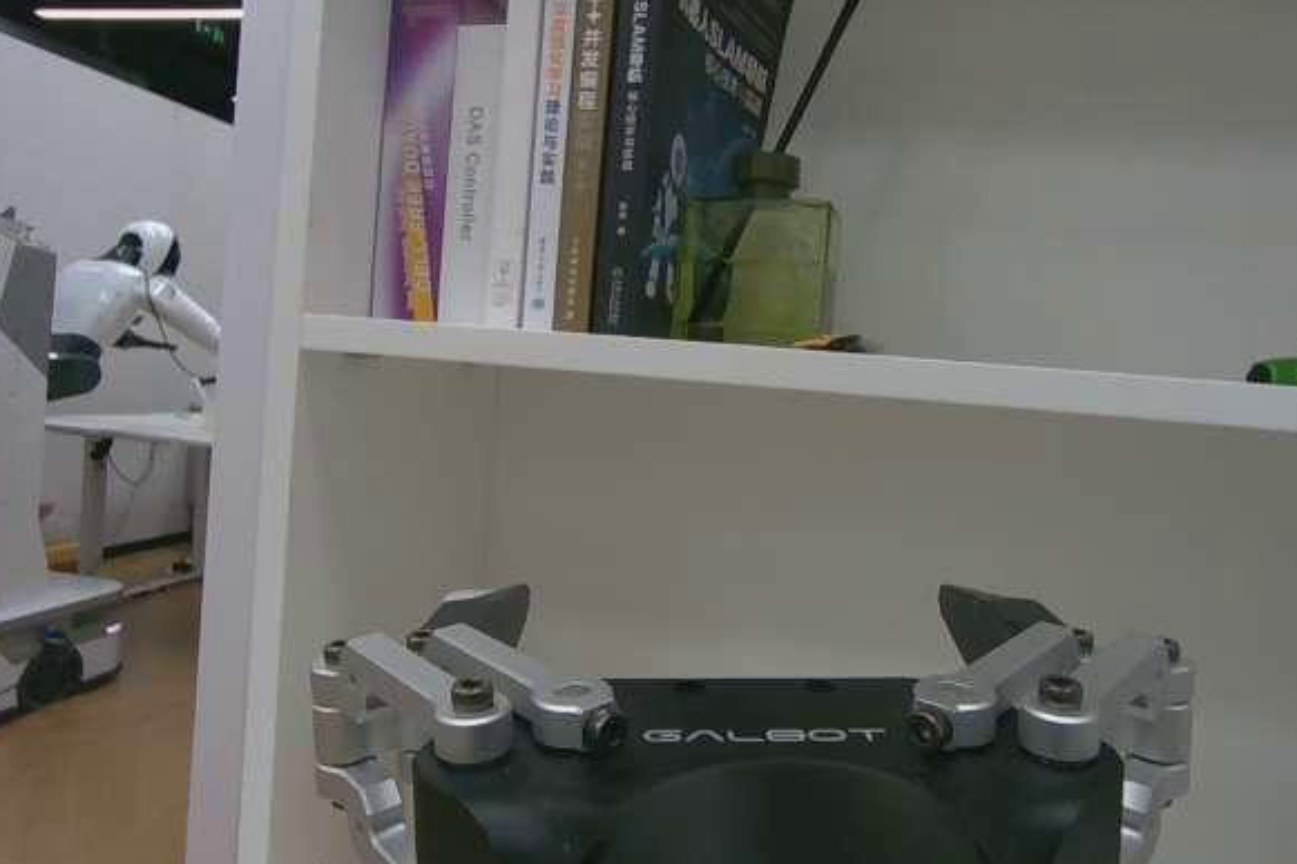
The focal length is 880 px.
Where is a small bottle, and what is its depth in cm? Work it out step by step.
Position in the image: (760, 248)
Edge pixels: (682, 241), (835, 254)
Apparent size = √((835 − 682)² + (254 − 241)²) = 154 px
Physical size ≈ 8.8 cm
Distance = focal length × physical size ÷ apparent size = 880 × 8.8 ÷ 154 = 50.3 cm
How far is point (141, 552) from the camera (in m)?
3.892
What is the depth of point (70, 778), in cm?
200.1
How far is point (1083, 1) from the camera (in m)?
0.572
